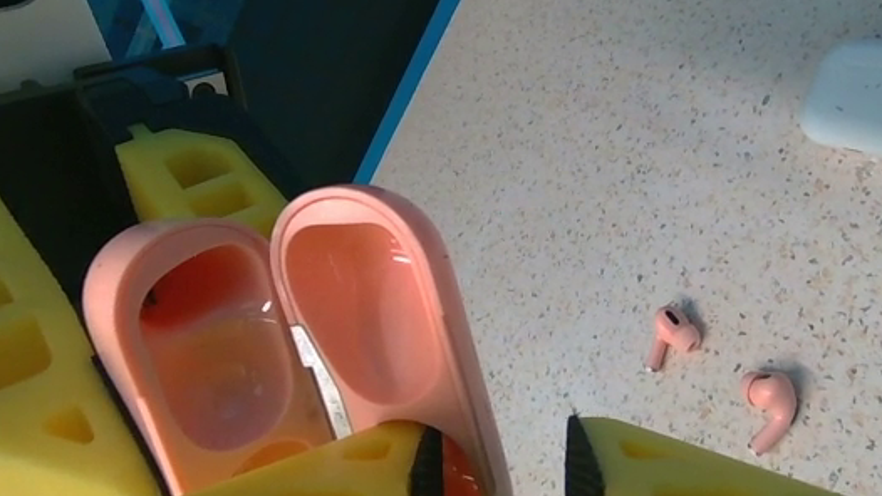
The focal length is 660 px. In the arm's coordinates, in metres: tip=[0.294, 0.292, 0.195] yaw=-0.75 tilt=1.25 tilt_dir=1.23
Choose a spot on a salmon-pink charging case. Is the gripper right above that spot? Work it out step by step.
Salmon-pink charging case: pixel (195, 302)
Spot straight below the gripper: (503, 448)
Gap right in the image ≈ -0.013 m
Gap up in the image ≈ 0.015 m
Image right, in the arm's axes = (cos(yaw), sin(yaw)) = (cos(-0.75), sin(-0.75)) = (0.732, -0.682)
Image up, in the arm's axes = (-sin(yaw), cos(yaw)) = (0.682, 0.732)
Move = gap right · image right + gap up · image up = -0.013 · (0.732, -0.682) + 0.015 · (0.682, 0.732) = (0.001, 0.020) m
New position = tip + move = (0.294, 0.292) + (0.001, 0.020) = (0.295, 0.312) m
Length of the move = √(0.001² + 0.020²) = 0.02002 m
Lined up (within 0.02 m)? 0.02002 ≥ 0.02, so no
